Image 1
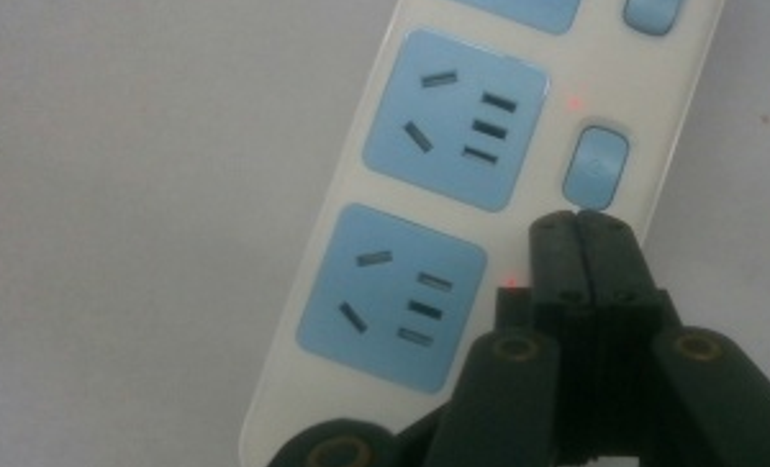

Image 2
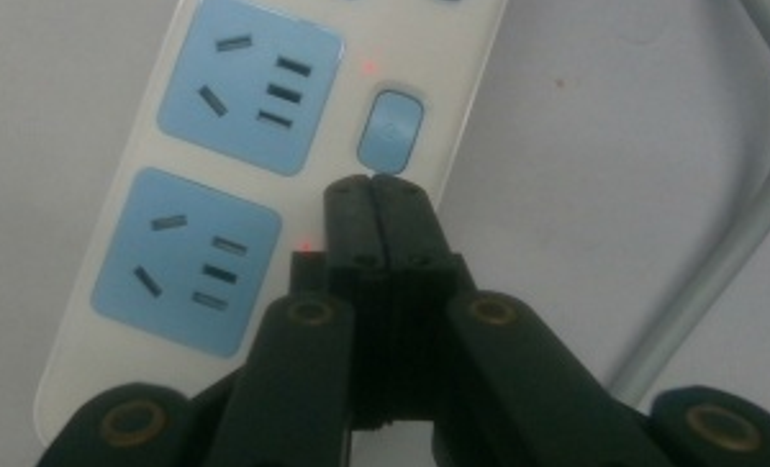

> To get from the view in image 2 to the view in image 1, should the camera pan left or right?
left
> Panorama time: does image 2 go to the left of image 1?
no
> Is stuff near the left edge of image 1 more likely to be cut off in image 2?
yes
